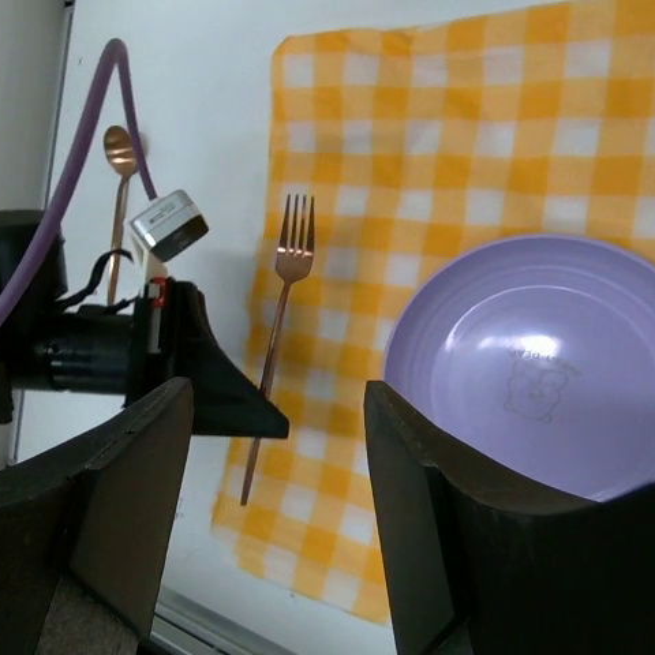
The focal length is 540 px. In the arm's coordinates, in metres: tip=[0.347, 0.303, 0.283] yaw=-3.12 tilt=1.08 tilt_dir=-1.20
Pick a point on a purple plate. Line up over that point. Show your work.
Purple plate: pixel (553, 351)
Where the gripper would land: (496, 386)
Error right in the image ≈ 0.036 m
Error up in the image ≈ 0.022 m
Image right, in the arm's axes = (cos(yaw), sin(yaw)) = (cos(-3.12), sin(-3.12)) = (-1.000, -0.022)
Image up, in the arm's axes = (-sin(yaw), cos(yaw)) = (0.022, -1.000)
Move = error right × image right + error up × image up = 0.036 × (-1.000, -0.022) + 0.022 × (0.022, -1.000) = (-0.036, -0.023) m
Goal = tip + move = (0.347, 0.303) + (-0.036, -0.023) = (0.311, 0.280) m
Distance to move = √((-0.036)² + (-0.023)²) = 0.043 m
Already lined up (within 0.02 m)? 0.043 ≥ 0.02, so no
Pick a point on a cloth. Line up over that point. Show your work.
Cloth: pixel (438, 142)
Where the gripper would land: (496, 386)
Error right in the image ≈ -0.031 m
Error up in the image ≈ 0.177 m
Image right, in the arm's axes = (cos(yaw), sin(yaw)) = (cos(-3.12), sin(-3.12)) = (-1.000, -0.022)
Image up, in the arm's axes = (-sin(yaw), cos(yaw)) = (0.022, -1.000)
Move = error right × image right + error up × image up = -0.031 × (-1.000, -0.022) + 0.177 × (0.022, -1.000) = (0.035, -0.176) m
Goal = tip + move = (0.347, 0.303) + (0.035, -0.176) = (0.382, 0.127) m
Distance to move = √(0.035² + (-0.176)²) = 0.179 m
Already lined up (within 0.02 m)? 0.179 ≥ 0.02, so no
